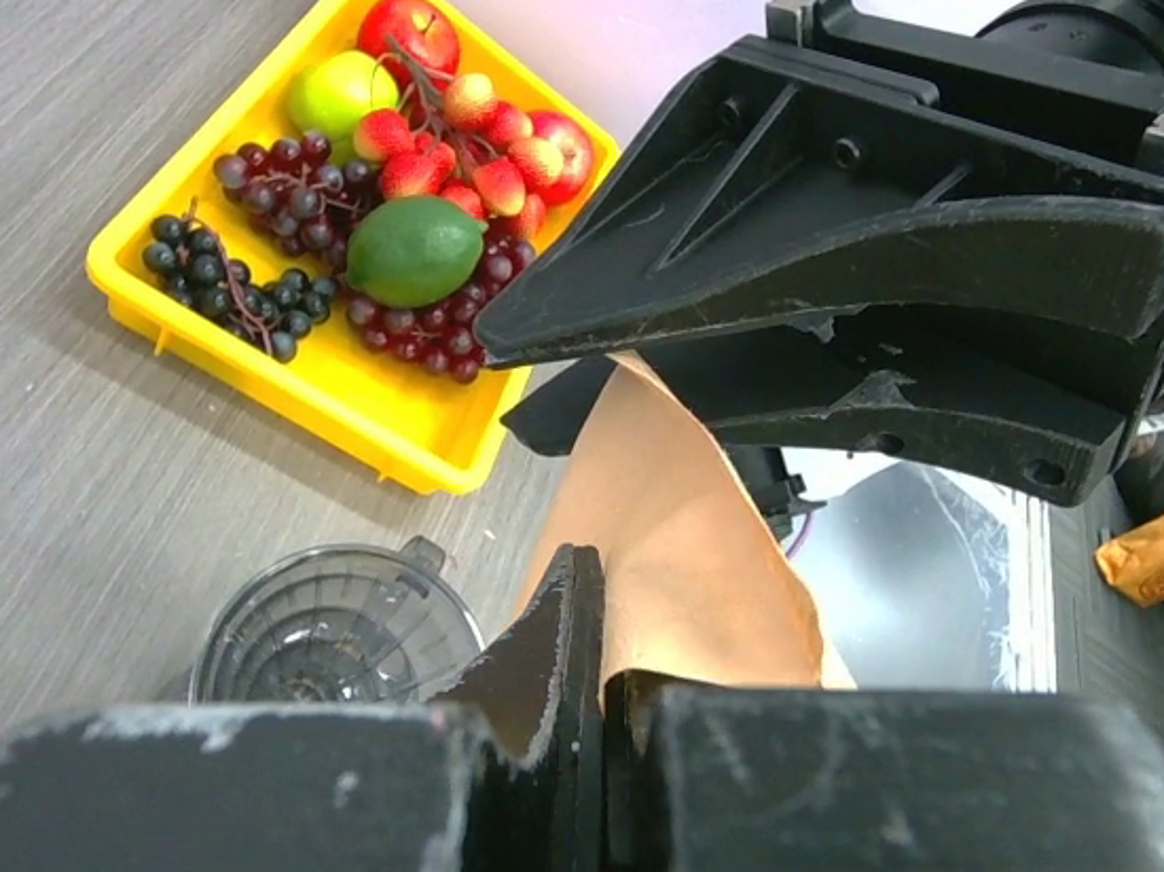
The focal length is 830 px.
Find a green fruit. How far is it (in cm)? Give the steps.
Location: (415, 248)
Opposite edges: (360, 224), (468, 278)
Apparent span = sqrt((468 - 360)^2 + (278 - 224)^2) = 121 px
Actual span: about 7.2 cm
Distance from the camera = focal length * actual span / apparent span = 830 * 7.2 / 121 = 49.4 cm
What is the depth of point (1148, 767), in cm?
3.3
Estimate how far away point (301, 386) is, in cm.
46.8
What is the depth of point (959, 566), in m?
0.91
